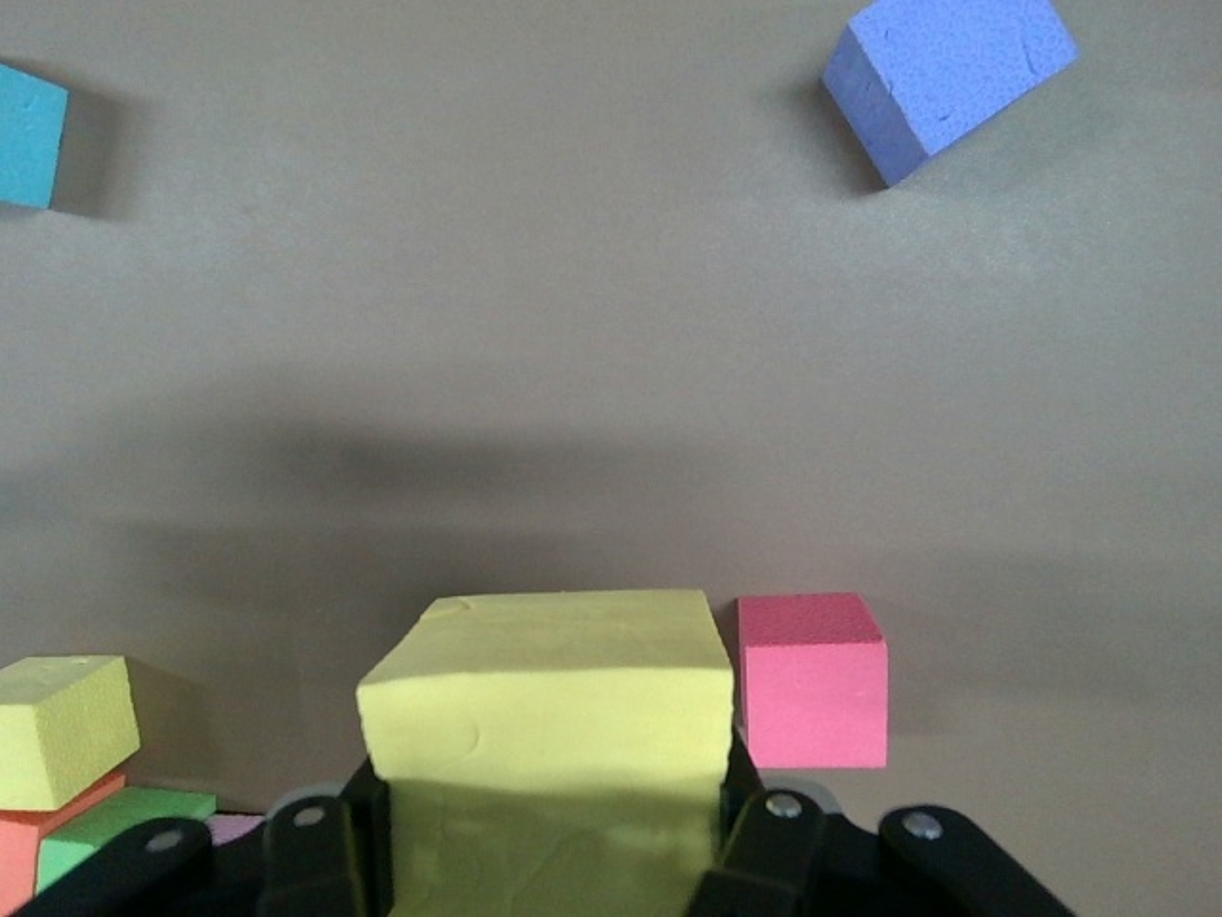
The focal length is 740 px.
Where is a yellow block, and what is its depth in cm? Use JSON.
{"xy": [65, 705], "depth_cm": 39.0}
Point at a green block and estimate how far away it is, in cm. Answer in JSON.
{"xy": [138, 803], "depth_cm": 42.3}
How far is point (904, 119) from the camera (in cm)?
27.4
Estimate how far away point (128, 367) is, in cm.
39.4
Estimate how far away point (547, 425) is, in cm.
37.1
